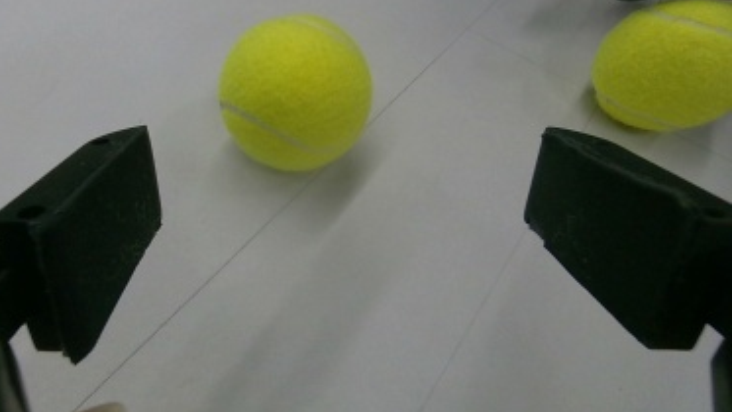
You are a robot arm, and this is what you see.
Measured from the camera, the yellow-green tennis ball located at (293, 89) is 0.16 m away.
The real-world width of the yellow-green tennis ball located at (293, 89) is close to 0.06 m.
